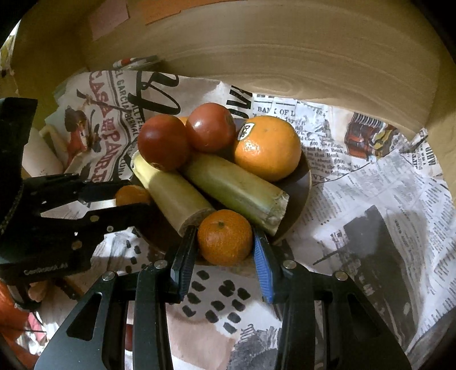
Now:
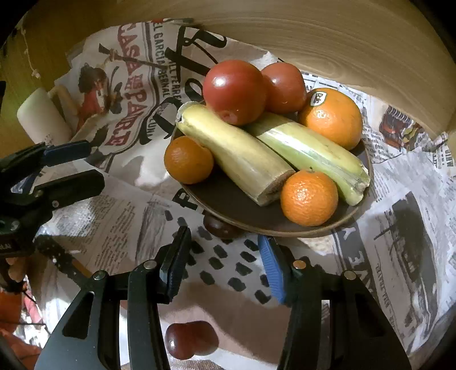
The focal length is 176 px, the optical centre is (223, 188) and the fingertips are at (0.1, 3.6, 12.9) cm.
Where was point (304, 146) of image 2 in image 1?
[221, 184]
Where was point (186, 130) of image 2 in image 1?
[137, 175]
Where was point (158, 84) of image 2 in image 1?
[127, 125]
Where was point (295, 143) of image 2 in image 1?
[214, 182]
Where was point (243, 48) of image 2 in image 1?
[196, 82]
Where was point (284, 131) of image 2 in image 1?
[207, 171]
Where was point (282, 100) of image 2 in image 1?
[203, 144]
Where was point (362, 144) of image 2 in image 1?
[306, 166]
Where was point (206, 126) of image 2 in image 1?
[146, 173]
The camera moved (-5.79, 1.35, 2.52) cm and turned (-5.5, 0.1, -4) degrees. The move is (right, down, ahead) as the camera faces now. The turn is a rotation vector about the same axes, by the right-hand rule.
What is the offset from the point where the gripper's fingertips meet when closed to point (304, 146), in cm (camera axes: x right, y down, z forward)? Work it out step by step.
In image 1: (221, 184)
Lens distortion: too large to triangulate
Depth ~ 11.1 cm
Right of the camera ~ 5.6 cm
Down from the camera ~ -2.9 cm
Offset = (right, down, depth) - fingertips = (5.6, -2.9, 11.1) - (0.1, 3.6, 12.9) = (5.5, -6.5, -1.8) cm
If I closed now, would that point be between the fingertips? no
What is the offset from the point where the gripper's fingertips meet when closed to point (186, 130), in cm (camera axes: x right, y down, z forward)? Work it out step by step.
In image 1: (137, 175)
Lens distortion: too large to triangulate
Depth ~ 14.3 cm
Right of the camera ~ -3.2 cm
Down from the camera ~ -5.0 cm
Offset = (right, down, depth) - fingertips = (-3.2, -5.0, 14.3) - (0.1, 3.6, 12.9) = (-3.3, -8.6, 1.4) cm
If I closed now, would that point be between the fingertips? no
